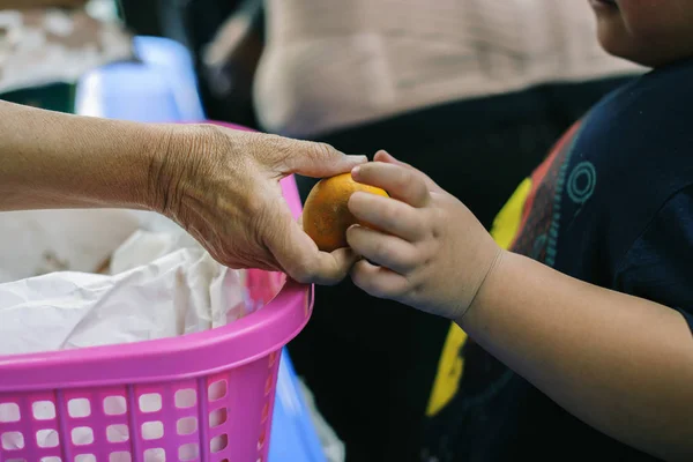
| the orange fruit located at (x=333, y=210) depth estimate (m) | 0.55 |
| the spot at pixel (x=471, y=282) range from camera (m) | 0.57 |
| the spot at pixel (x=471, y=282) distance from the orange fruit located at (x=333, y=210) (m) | 0.09 |
